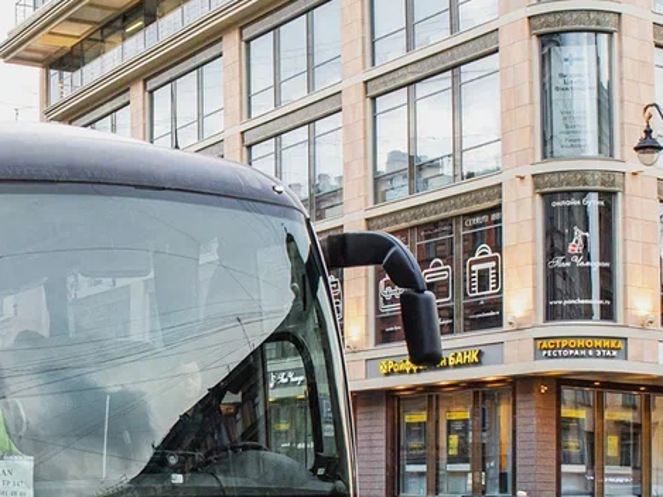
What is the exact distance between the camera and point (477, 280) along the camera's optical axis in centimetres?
4094

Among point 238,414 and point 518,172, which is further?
point 518,172

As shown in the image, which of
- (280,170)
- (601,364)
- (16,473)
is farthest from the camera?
(280,170)

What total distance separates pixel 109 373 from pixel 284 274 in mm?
1254

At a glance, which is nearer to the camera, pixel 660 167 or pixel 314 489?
pixel 314 489

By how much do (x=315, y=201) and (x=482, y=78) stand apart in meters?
7.72

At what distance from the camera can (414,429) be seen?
4418 centimetres

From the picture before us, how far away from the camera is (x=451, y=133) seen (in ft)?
138

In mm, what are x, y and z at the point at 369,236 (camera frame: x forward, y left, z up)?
(8464, -199, 63)

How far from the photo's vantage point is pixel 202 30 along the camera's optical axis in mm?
51336

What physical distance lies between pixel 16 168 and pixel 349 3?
127ft

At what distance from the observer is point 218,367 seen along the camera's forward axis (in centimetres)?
755

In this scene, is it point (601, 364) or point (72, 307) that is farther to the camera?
point (601, 364)

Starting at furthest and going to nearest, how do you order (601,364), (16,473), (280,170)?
(280,170) → (601,364) → (16,473)

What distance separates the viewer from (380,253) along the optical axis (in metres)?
8.56

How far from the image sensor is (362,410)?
150 ft

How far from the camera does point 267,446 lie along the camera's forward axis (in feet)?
25.0

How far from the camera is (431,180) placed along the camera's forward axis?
42962mm

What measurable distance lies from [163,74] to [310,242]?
155ft

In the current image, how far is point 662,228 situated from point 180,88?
1964 cm

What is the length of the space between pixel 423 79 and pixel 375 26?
292cm

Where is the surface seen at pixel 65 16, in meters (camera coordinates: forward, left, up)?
(58.22, 10.00, 8.80)

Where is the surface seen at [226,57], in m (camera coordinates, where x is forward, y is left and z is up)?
(51.24, 3.45, 6.28)
